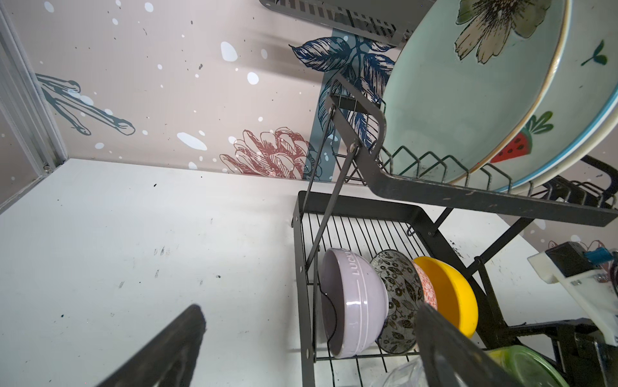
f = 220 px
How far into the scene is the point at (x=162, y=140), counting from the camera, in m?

0.496 meters or so.

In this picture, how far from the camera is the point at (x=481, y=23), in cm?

About 20.2 centimeters.

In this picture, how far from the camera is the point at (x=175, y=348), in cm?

That's 7.7 centimeters.

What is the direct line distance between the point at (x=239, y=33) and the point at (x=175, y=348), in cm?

Approximately 48.2 centimeters.

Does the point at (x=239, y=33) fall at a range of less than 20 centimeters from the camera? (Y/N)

N

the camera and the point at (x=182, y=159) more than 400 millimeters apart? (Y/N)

Y

